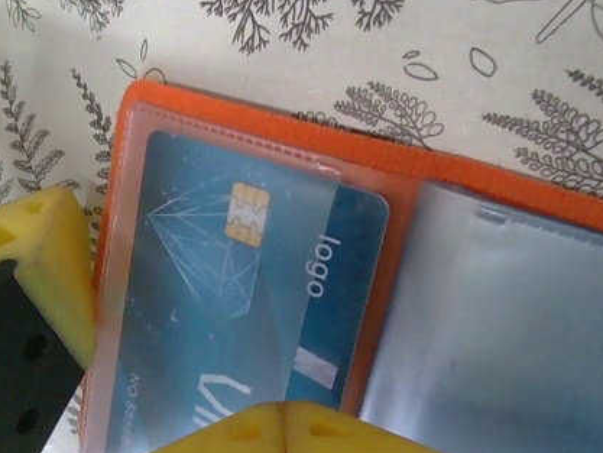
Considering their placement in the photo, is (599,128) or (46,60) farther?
(46,60)

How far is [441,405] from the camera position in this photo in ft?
0.322

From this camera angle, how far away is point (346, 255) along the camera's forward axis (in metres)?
0.105

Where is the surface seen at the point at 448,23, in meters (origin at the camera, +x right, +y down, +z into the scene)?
(0.025, -0.034, 0.095)

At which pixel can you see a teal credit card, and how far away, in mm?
(245, 288), 116 mm

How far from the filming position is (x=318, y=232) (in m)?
0.107

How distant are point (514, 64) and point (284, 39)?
43 mm

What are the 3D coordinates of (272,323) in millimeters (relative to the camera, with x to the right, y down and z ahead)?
(-6, 19, 114)

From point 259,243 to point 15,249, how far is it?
0.048 metres

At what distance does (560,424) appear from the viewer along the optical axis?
89mm

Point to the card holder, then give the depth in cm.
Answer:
(245, 113), 11.3 cm

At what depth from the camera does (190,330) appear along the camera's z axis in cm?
12.4

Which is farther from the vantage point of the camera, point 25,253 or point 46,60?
point 46,60

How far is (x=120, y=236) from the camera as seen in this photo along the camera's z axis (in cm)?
13.1

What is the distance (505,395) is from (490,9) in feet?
0.205

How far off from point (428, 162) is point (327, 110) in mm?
23

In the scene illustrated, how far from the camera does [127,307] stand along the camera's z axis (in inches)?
5.22

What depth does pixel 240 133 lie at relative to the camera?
112mm

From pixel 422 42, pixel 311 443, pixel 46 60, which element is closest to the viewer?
pixel 311 443
